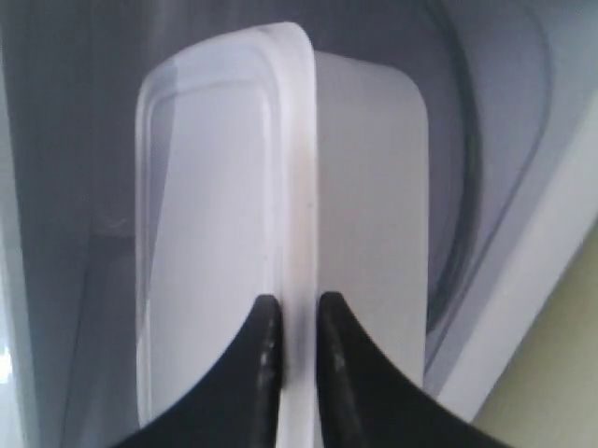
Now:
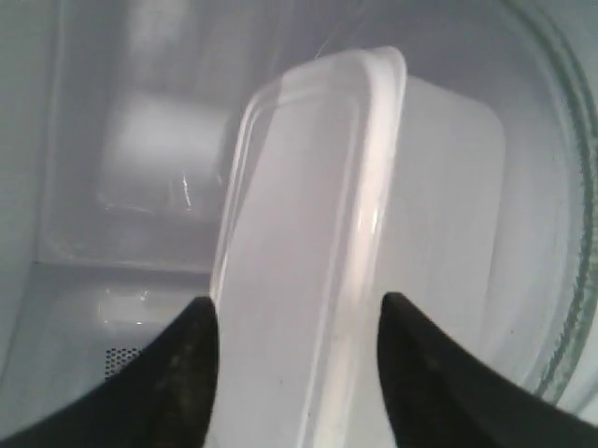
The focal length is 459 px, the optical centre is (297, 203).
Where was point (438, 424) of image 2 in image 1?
on the gripper
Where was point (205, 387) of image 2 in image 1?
on the gripper
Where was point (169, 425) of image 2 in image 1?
on the gripper
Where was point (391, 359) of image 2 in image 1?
on the gripper
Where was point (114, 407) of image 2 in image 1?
on the gripper
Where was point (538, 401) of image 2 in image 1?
on the gripper
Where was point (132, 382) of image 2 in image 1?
on the gripper
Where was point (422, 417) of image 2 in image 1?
on the gripper
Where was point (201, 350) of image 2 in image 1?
on the gripper
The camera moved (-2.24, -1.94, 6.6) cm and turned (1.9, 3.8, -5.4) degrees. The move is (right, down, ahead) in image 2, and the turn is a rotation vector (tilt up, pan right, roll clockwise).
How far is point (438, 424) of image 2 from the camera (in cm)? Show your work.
In image 1: it moves with the camera, so can't triangulate
Depth by eye ≈ 7.6 cm
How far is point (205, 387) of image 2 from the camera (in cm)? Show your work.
In image 1: it moves with the camera, so can't triangulate
Depth by eye ≈ 10.4 cm
